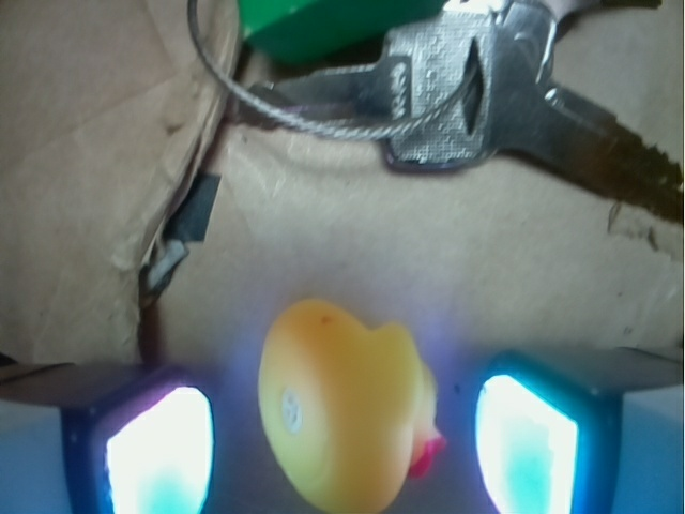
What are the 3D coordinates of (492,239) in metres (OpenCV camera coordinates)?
(0.033, -0.004, 0.069)

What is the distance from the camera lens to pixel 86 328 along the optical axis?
6.9cm

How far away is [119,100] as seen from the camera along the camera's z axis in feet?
0.22

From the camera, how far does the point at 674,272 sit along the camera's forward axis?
0.213 feet

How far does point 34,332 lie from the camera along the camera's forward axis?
0.07 meters

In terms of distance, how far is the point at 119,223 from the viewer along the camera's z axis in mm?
67

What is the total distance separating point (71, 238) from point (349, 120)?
0.06 m

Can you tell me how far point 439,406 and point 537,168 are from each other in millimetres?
51

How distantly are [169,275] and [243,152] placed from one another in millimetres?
29

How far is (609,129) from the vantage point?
0.198ft

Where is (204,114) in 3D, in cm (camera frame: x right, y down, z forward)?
(-2.2, -2.7, 6.4)

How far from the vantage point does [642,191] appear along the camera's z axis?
6.3 centimetres

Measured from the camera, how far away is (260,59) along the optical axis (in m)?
0.07

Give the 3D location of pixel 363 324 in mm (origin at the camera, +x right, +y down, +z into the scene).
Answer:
(8, 13, 70)

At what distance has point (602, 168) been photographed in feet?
0.20

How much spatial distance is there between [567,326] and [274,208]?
0.06m

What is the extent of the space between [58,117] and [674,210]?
127 millimetres
